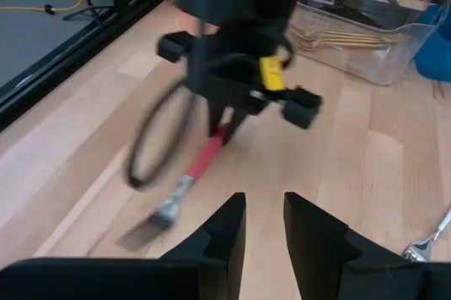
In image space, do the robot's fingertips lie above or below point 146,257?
above

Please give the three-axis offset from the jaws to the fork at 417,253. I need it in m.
right: 0.168 metres / down: 0.129 metres / forward: 0.125 metres

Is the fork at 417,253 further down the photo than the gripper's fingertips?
yes

